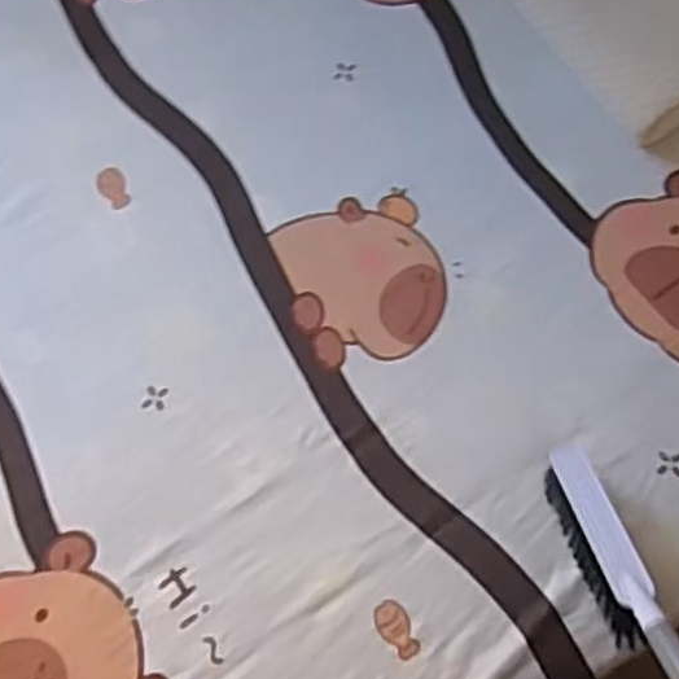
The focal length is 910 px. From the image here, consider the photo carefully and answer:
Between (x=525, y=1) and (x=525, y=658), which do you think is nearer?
(x=525, y=658)

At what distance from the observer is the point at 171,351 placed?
1.025m

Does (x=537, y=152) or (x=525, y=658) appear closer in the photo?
(x=525, y=658)

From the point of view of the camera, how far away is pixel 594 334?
98.4 centimetres

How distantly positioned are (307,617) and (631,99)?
653mm

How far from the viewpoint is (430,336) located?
1.008m

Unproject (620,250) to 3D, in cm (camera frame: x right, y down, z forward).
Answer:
(31.5, -10.0, 100.3)

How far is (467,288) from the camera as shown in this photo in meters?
1.016

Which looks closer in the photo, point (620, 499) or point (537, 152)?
point (620, 499)

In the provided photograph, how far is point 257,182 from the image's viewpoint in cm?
107.5

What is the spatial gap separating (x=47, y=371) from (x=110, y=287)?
0.375ft

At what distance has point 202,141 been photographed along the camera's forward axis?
42.98 inches

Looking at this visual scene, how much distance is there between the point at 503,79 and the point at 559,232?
0.205 meters

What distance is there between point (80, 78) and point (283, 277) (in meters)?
0.371

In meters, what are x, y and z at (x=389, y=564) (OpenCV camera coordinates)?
(0.051, 0.220, 0.936)

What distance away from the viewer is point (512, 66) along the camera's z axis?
106.3cm

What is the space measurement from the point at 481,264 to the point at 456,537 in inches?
11.61

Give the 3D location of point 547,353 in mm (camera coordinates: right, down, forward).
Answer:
(226, 13, 988)

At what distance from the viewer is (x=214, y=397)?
3.317ft

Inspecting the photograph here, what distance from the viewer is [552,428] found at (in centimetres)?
96.9

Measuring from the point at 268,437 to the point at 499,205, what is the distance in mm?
368
